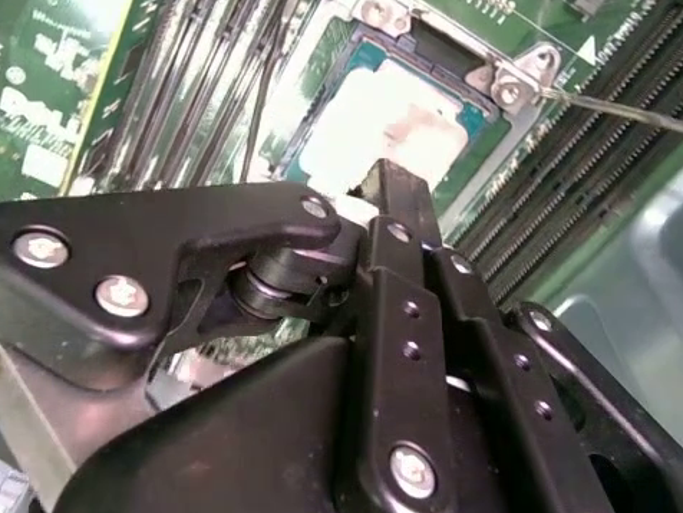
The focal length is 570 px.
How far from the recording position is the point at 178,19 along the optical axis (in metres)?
0.164

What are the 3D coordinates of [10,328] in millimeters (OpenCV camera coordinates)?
(-41, 9, 70)

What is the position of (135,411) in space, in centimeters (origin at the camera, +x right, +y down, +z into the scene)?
(-2.6, 2.0, 7.3)

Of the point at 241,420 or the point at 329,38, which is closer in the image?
the point at 241,420

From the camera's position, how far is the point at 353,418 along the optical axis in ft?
0.236

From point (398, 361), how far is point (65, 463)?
0.142 feet

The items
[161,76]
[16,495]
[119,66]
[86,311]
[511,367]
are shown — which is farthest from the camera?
[16,495]

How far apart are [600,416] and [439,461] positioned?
54mm

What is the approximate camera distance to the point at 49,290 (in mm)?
68

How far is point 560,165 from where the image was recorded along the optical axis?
18.8 centimetres

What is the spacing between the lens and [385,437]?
2.65 inches

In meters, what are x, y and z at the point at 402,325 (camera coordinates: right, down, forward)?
(0.010, 0.011, 0.090)

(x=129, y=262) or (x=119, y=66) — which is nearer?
(x=129, y=262)

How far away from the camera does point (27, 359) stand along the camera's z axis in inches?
2.83

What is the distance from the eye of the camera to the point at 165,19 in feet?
0.537

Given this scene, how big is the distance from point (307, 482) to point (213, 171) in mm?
144

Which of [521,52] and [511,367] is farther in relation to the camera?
[521,52]

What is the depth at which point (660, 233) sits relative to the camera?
7.49 inches

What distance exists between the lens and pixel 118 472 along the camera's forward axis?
5.8 centimetres

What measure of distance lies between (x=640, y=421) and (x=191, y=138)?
0.490 ft

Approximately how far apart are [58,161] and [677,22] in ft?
0.663

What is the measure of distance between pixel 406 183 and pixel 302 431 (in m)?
0.098

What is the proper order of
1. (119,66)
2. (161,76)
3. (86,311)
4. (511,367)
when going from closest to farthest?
(86,311)
(511,367)
(119,66)
(161,76)
